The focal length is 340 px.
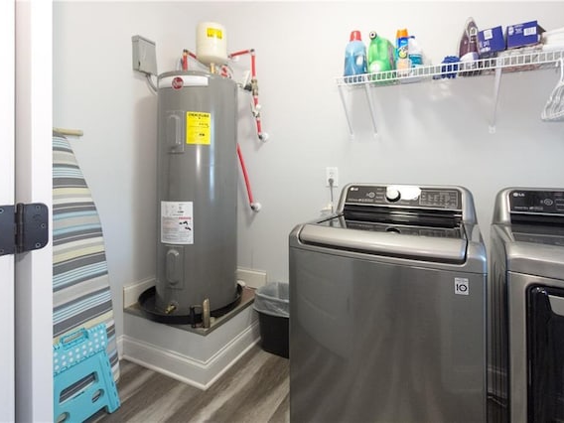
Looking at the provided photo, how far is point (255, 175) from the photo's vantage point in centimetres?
233

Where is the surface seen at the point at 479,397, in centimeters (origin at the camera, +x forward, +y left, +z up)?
(98, -57, -54)

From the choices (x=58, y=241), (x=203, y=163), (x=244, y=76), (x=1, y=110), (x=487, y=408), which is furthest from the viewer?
(x=244, y=76)

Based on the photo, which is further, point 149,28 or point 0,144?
point 149,28

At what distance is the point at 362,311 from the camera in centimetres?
111

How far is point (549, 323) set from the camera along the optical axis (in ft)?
2.90

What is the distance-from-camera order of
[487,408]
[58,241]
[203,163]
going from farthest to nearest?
[203,163] > [58,241] > [487,408]

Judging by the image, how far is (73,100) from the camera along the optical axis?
5.44ft

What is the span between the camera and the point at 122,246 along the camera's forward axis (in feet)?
6.39

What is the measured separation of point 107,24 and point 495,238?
2111mm

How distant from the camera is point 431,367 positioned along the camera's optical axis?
40.4 inches

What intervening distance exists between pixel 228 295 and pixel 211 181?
68 centimetres

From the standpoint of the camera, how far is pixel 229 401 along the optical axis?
1592 millimetres

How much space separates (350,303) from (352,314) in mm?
37

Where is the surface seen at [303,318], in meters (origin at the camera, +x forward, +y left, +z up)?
(1.24, -0.08, -0.39)

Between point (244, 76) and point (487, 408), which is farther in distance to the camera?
point (244, 76)

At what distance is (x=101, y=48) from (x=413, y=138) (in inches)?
69.2

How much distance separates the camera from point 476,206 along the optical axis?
1.74 meters

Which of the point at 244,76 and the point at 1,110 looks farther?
the point at 244,76

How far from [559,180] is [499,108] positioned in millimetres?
426

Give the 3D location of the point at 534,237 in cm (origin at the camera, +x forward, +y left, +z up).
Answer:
(104, -77, -8)

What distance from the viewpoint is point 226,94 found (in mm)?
1839

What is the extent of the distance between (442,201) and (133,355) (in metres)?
1.84
